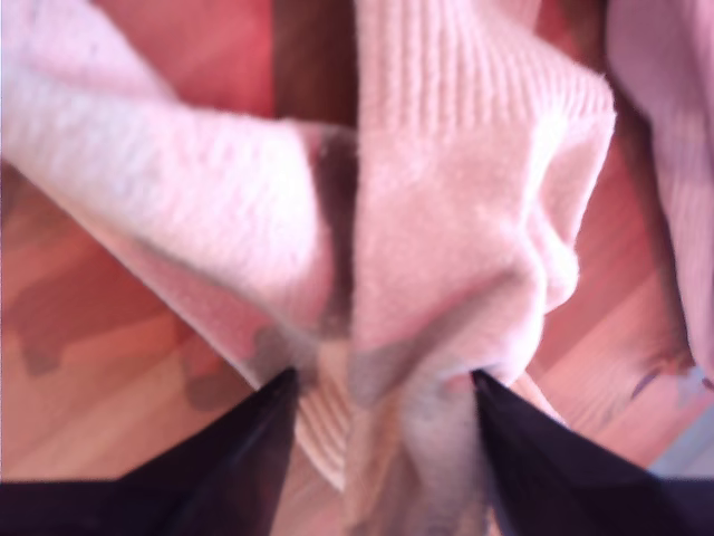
1. How far away from the viewer does the spot at (x=115, y=91) sit?
a. 4.0 cm
b. 18.4 cm
c. 8.6 cm
d. 1.9 cm
c
2. Between the spot at (x=498, y=258) and the spot at (x=418, y=437), what's the distance?
a. 2.7 cm
b. 6.4 cm
c. 4.2 cm
c
3. Does the spot at (x=415, y=268) or the spot at (x=682, y=375) sit farther from the camera?
a. the spot at (x=415, y=268)
b. the spot at (x=682, y=375)
b
4. How far is the spot at (x=509, y=47) from me, looking through this camera?
a. 10.4 cm
b. 50.0 cm
c. 17.5 cm
d. 29.6 cm
a
5. The spot at (x=415, y=268) from the spot at (x=682, y=375), distance?
a. 9.9 cm
b. 16.3 cm
c. 26.9 cm
b
6. What depth would a depth sensor at the camera report for the spot at (x=498, y=258)?
a. 33.4 cm
b. 6.4 cm
c. 11.1 cm
d. 19.2 cm
c
